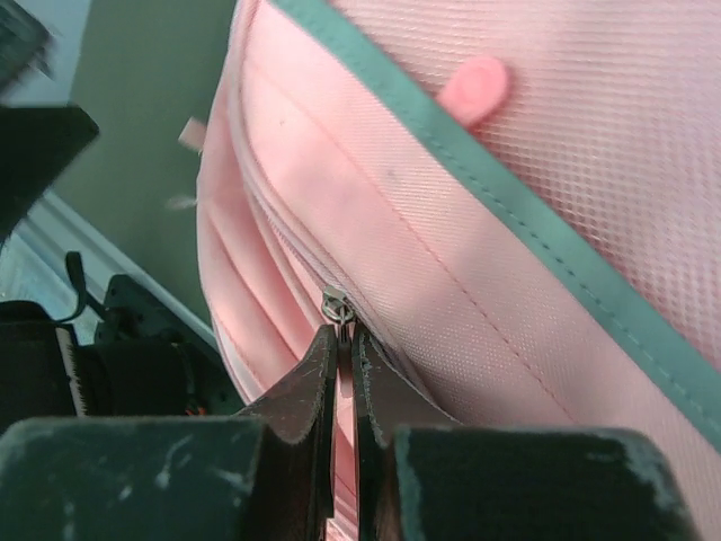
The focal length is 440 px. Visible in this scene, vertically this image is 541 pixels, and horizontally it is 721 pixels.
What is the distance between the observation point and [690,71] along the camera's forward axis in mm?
104

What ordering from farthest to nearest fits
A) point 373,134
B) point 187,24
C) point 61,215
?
point 61,215 > point 187,24 > point 373,134

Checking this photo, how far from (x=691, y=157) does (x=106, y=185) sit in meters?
0.397

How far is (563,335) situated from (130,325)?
1.061 feet

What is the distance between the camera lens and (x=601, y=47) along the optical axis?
112 mm

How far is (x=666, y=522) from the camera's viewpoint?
0.030 meters

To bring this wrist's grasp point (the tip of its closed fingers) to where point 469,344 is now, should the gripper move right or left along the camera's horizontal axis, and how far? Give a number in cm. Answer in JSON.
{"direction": "right", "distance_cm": 3.5}

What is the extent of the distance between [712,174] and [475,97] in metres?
0.061

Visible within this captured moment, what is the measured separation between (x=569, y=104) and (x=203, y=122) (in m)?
0.258

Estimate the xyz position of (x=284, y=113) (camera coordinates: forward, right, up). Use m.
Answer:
(0.150, -0.026, 0.055)

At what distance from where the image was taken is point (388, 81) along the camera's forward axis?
133mm

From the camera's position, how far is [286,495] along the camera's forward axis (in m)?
0.042

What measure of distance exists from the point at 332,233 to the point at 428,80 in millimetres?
55

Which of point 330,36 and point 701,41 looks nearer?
point 701,41

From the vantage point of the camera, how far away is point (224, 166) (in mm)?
168

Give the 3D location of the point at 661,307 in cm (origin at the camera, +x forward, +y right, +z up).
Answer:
(10.7, 7.4, -0.8)

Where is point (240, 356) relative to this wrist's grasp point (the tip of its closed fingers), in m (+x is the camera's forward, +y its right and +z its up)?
(0.018, -0.042, -0.011)

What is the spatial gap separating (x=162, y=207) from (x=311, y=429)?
305 mm

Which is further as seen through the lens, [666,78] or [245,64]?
[245,64]

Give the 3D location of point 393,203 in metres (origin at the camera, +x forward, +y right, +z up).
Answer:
(0.136, 0.010, 0.022)

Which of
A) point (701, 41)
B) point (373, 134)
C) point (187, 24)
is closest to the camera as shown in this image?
point (701, 41)

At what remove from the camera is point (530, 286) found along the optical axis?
0.392 ft

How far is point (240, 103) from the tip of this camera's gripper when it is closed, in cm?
9.0

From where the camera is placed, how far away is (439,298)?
0.130 meters

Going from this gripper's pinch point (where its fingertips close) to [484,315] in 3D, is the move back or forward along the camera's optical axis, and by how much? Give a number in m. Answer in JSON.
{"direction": "back", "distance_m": 0.023}

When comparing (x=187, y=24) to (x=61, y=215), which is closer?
(x=187, y=24)

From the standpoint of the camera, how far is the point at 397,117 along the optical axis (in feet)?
0.437
